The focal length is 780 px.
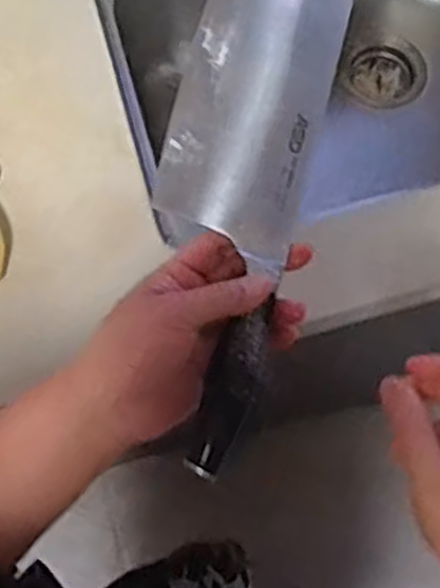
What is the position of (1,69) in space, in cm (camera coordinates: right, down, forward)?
(-21.0, -21.7, 74.8)

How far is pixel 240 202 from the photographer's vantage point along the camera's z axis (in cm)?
46.1

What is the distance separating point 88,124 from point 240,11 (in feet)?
0.906

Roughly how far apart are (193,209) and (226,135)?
4.8 centimetres

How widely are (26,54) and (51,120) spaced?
8.4 centimetres

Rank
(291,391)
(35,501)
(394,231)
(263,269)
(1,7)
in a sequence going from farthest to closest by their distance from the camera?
1. (291,391)
2. (1,7)
3. (394,231)
4. (263,269)
5. (35,501)

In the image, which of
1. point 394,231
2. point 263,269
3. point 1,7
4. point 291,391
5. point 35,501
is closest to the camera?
point 35,501

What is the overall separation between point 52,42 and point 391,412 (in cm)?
51.0

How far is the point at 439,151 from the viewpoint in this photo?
0.987 m

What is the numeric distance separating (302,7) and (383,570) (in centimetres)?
105.9

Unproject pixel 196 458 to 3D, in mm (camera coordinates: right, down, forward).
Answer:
(-13, 92, 447)

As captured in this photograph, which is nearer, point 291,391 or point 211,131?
point 211,131

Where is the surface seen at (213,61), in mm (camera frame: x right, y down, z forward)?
(-4, -140, 465)

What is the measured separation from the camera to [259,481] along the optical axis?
126.7 centimetres

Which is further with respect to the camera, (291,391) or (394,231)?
(291,391)

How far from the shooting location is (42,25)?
756 millimetres

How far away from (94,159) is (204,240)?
27.2 centimetres

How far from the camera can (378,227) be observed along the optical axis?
674 millimetres

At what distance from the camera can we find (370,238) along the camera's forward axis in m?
0.672

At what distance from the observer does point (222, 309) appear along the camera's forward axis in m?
0.432

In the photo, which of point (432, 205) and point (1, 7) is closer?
point (432, 205)

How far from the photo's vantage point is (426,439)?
415 millimetres

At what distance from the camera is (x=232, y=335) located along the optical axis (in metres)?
0.441
